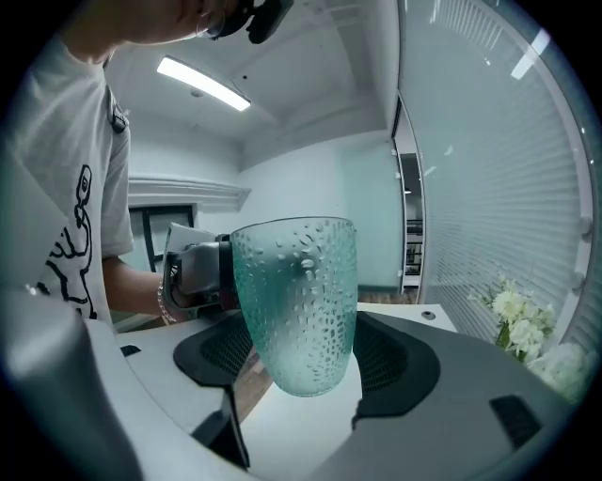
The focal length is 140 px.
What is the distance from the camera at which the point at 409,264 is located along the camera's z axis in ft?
6.896

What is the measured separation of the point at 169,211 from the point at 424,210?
3.629 meters

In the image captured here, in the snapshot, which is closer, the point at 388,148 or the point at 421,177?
the point at 421,177

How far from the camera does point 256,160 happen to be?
2.698 m

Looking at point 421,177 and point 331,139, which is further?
point 331,139

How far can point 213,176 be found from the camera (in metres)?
2.459

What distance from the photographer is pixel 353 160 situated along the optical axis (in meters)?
1.888

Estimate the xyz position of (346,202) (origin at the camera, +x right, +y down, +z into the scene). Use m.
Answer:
(0.691, -0.603, 2.055)

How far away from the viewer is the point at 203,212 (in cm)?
244.6

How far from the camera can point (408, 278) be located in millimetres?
2105

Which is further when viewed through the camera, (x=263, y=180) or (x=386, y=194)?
(x=263, y=180)

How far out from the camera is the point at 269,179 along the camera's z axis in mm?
2616

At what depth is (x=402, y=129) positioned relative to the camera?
1.311 meters

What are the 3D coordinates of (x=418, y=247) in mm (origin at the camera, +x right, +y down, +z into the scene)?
(1977, 90, 2003)

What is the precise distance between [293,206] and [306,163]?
76.8cm

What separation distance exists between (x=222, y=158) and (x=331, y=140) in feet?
7.407

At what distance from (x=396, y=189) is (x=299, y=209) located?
5.087 ft

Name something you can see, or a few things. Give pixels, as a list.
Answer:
- cup (299, 311)
